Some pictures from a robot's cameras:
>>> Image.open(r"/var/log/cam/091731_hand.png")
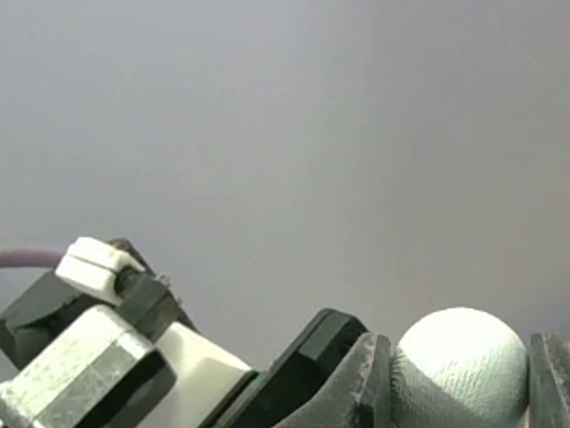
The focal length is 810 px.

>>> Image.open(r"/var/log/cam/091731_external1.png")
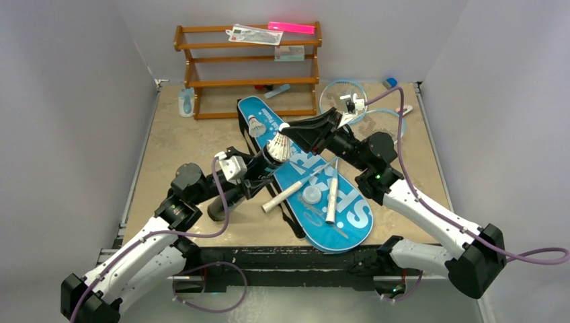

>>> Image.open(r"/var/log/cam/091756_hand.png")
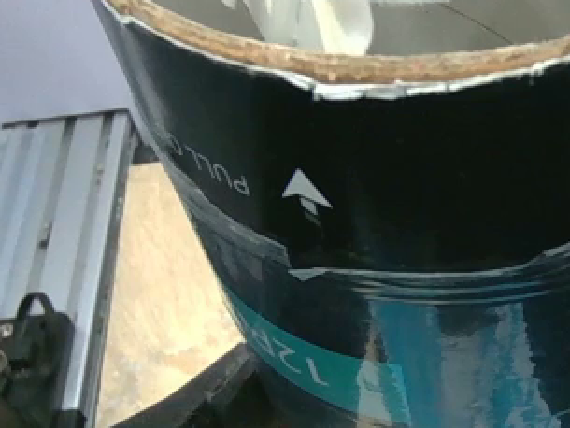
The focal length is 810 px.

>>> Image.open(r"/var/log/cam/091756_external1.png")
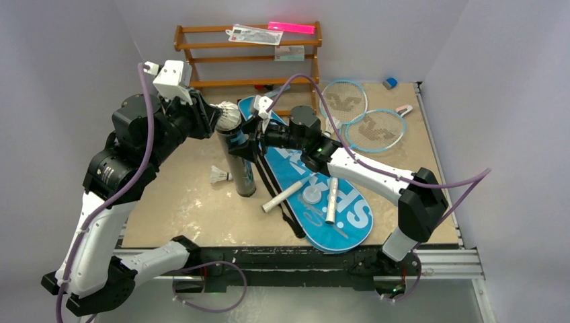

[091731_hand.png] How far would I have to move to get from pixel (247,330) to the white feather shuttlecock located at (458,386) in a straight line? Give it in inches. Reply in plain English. Measured point to point, pixel (247,330) and the white feather shuttlecock located at (458,386) are 25.6 in apart.
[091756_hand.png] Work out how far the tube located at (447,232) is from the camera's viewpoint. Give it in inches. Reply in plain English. The z-distance from the camera to the tube located at (447,232) is 2.6 in.
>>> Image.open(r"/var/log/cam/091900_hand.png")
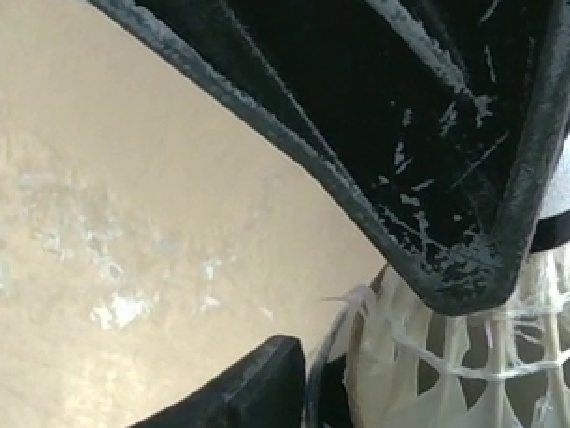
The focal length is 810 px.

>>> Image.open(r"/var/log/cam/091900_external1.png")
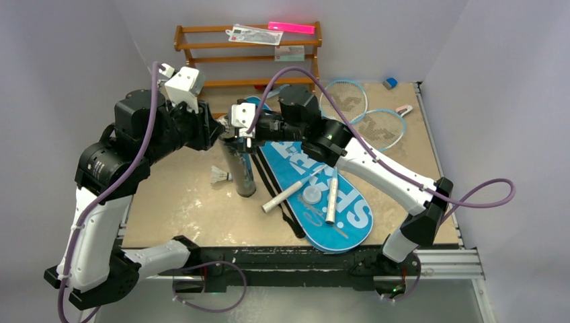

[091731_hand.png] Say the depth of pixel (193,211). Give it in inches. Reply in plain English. From the lens, pixel (193,211) is about 28.9 in away.
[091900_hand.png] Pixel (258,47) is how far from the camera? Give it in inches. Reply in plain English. The estimated depth of pixel (258,47) from the camera is 3.6 in.
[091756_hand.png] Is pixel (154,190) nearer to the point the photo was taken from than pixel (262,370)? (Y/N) N
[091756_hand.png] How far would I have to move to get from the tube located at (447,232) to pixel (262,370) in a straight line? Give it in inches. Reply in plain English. Straight-line distance, the tube located at (447,232) to pixel (262,370): 2.0 in.
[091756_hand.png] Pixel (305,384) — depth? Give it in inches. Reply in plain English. The picture puts pixel (305,384) at a depth of 3.8 in.
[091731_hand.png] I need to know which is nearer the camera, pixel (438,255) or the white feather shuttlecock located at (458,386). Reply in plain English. Between pixel (438,255) and the white feather shuttlecock located at (458,386), the lens is nearest to the white feather shuttlecock located at (458,386).
